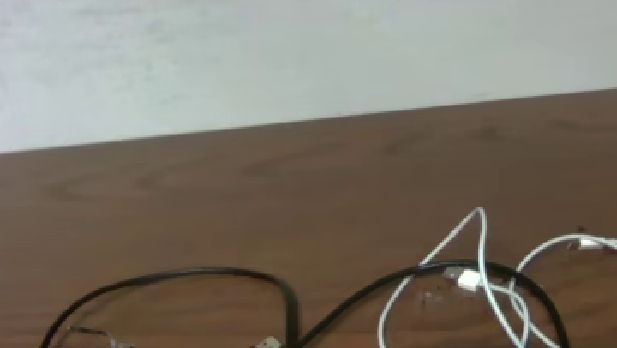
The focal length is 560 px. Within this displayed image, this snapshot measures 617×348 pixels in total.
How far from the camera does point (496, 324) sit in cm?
31.2

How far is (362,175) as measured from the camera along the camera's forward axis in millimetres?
497

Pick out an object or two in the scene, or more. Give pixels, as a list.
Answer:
- white cable (527, 321)

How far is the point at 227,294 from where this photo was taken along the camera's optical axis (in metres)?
0.39

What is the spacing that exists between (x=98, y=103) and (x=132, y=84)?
0.156ft

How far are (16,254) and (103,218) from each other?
0.07m

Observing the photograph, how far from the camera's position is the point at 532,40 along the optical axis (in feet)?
1.82

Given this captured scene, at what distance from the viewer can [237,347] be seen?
13.34 inches

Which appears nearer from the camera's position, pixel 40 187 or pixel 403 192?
pixel 403 192

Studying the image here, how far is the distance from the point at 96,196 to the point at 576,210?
16.61 inches

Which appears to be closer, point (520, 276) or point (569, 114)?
point (520, 276)

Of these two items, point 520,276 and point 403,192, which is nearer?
point 520,276

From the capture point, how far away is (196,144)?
2.011 ft

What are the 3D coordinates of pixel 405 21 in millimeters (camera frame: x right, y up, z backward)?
(99, 154, -562)

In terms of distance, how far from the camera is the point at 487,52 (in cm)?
56.6

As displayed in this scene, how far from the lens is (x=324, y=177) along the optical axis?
50.6cm

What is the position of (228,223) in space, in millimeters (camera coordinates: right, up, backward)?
(-63, -41, -465)
